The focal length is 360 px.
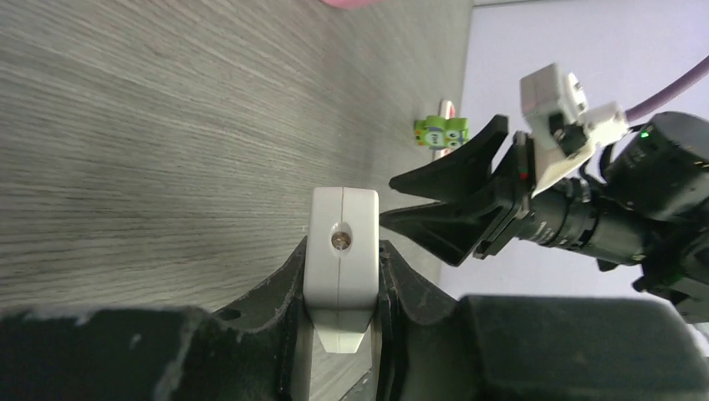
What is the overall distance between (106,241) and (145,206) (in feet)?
0.063

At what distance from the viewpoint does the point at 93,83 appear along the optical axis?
12.4 cm

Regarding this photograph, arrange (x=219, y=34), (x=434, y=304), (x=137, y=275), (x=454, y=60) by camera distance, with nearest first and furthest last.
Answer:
(x=434, y=304) → (x=137, y=275) → (x=219, y=34) → (x=454, y=60)

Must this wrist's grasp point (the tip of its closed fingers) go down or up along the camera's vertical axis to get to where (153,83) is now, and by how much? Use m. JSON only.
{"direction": "up", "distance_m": 0.066}

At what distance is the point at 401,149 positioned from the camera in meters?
0.457

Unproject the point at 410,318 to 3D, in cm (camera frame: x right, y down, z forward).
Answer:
(1.0, 2.1, 6.6)

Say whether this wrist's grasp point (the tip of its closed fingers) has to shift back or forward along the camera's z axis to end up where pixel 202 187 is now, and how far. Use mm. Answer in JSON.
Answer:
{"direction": "forward", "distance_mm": 23}

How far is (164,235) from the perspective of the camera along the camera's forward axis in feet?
0.512

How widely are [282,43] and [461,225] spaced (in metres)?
0.186

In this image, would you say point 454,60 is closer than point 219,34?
No

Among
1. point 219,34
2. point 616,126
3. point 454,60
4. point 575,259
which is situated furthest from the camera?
point 575,259

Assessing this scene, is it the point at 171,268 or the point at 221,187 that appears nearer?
the point at 171,268

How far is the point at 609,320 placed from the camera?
3.3cm

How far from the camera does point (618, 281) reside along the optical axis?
2.400ft

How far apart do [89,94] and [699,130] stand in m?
0.328

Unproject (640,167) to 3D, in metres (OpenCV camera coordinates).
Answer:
(0.192, -0.023, 0.239)

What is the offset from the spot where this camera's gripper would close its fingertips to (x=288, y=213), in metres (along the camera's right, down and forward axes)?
(-0.041, -0.010, 0.092)

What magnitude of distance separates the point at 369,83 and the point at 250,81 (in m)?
0.168

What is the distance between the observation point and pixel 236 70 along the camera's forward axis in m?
0.184

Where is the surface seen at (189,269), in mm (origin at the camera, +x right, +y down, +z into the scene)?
(-78, 32, 171)

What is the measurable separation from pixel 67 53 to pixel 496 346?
5.82 inches

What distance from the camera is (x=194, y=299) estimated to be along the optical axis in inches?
6.91

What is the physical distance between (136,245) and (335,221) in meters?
0.093

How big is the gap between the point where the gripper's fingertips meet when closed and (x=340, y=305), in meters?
0.054

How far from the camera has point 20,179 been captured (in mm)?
108

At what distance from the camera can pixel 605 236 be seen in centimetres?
27.1

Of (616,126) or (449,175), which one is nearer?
(616,126)
